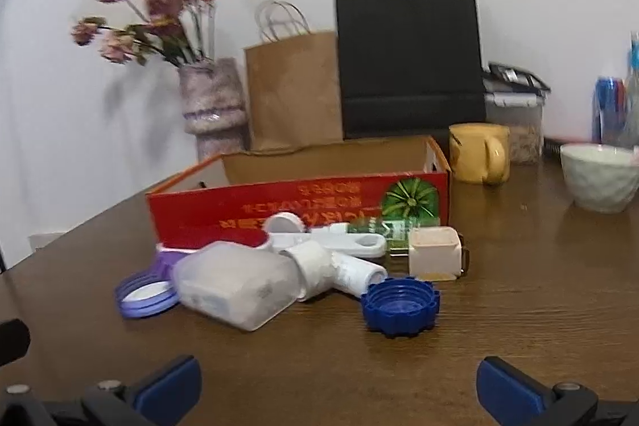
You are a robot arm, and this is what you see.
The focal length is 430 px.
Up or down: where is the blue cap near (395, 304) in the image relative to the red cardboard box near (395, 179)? Down.
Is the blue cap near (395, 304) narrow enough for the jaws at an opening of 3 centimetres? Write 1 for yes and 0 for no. 0
